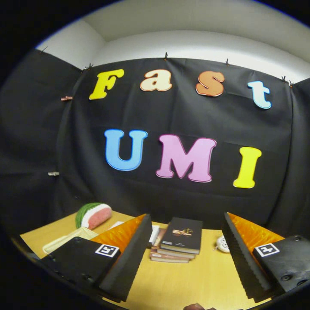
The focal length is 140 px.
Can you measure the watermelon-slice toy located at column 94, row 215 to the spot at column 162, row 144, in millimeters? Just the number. 658
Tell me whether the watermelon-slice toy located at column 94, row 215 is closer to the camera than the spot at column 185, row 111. Yes.
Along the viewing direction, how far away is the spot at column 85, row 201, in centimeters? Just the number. 110
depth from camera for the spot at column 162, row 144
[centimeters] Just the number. 93
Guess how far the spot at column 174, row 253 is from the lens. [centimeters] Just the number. 42
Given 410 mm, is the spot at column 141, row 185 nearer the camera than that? No.
